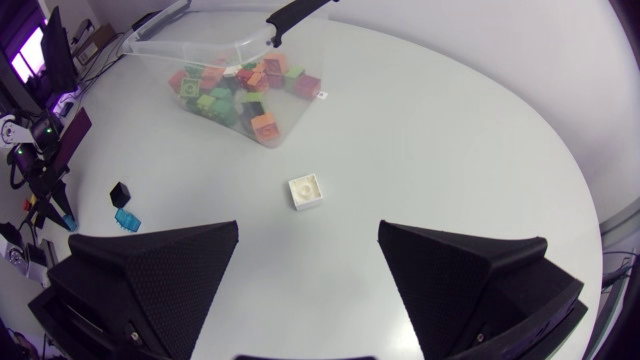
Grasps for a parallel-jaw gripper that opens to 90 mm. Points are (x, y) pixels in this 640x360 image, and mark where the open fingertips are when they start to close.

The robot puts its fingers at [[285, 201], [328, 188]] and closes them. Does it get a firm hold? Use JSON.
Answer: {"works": true}

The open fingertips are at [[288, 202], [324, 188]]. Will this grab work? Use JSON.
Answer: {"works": true}

